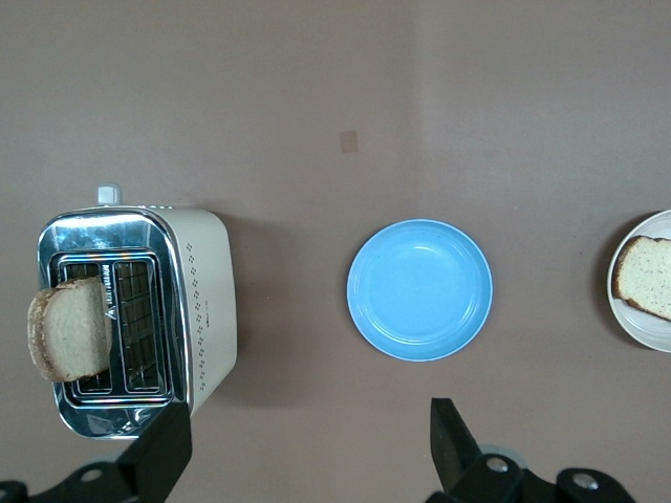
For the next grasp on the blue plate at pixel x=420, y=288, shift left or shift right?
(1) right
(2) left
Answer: 1
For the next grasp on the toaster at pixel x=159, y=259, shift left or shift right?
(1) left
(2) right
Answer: 1
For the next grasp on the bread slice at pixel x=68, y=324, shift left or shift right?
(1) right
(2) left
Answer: 2
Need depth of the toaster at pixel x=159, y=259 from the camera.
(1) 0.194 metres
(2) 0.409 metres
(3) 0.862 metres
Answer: 2
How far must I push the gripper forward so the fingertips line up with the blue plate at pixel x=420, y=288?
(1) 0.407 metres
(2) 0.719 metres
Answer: 1
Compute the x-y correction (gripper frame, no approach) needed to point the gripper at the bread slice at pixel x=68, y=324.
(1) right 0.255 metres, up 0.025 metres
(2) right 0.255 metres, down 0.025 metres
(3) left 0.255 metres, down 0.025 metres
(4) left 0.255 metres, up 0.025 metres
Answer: 3
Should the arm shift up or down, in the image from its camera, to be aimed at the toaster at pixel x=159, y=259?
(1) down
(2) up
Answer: 2
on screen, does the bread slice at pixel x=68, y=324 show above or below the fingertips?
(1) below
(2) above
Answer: 2
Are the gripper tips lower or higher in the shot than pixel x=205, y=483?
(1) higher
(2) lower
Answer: 1
